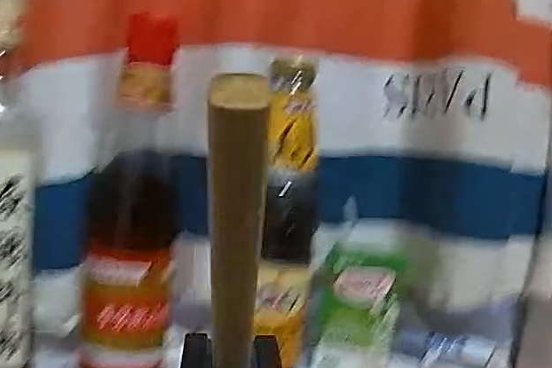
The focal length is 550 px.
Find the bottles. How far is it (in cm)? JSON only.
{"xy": [127, 219], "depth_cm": 34.6}
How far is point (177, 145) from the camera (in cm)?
39.8
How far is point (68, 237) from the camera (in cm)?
35.6
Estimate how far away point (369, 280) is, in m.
0.42
